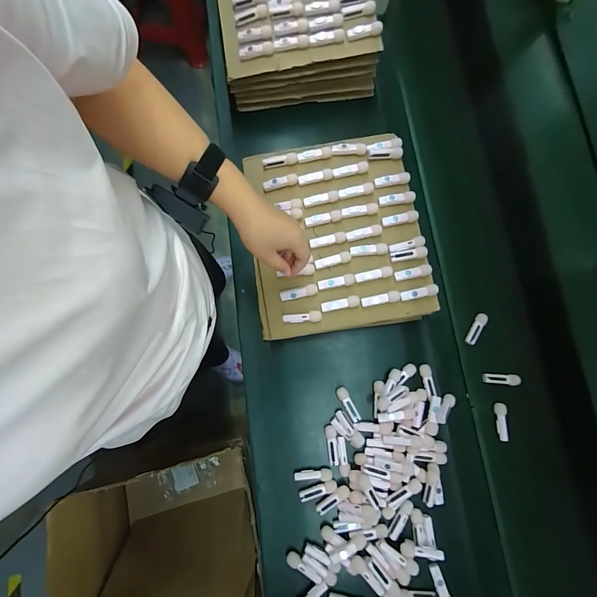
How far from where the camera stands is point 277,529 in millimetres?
557

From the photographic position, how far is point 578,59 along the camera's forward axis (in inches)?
28.64

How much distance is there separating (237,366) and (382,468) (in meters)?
0.787

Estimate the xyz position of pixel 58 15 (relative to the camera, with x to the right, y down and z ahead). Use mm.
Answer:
(-127, -150, 171)

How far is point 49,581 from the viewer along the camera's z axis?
0.658 metres

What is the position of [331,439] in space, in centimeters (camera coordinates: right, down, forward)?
(5.7, 24.9, 56.6)

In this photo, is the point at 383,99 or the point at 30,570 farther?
the point at 30,570

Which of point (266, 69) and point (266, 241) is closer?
point (266, 241)

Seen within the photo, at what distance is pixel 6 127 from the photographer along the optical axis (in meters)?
0.149

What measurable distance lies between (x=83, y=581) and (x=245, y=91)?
3.468ft

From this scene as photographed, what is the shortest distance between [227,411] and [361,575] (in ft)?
2.523

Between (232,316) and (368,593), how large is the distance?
948 mm

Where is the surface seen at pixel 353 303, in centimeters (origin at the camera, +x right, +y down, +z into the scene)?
(9.4, 0.9, 54.7)

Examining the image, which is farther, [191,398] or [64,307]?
[191,398]

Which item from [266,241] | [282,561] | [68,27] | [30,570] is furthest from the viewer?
[30,570]

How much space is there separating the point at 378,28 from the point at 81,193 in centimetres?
65.9

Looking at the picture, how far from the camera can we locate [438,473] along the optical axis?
1.811 feet

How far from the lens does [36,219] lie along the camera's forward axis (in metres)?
0.164

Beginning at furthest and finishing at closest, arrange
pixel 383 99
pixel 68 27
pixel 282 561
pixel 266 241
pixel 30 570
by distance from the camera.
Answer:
pixel 30 570 > pixel 383 99 > pixel 282 561 > pixel 266 241 > pixel 68 27

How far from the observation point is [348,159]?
1.973ft

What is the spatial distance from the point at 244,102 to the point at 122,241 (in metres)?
0.601

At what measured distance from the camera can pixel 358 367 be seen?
0.602 metres

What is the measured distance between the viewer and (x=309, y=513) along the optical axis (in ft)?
1.838
